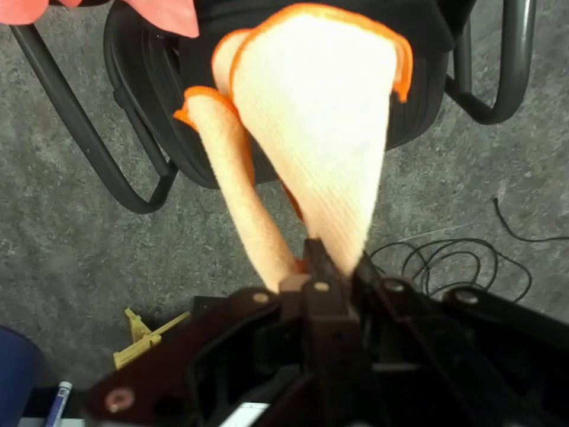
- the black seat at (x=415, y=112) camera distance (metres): 0.8
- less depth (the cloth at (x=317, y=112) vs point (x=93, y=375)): cloth at (x=317, y=112)
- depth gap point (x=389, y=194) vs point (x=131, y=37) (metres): 0.9
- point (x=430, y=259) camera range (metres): 1.7
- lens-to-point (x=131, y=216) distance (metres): 1.5
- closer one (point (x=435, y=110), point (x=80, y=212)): point (x=435, y=110)
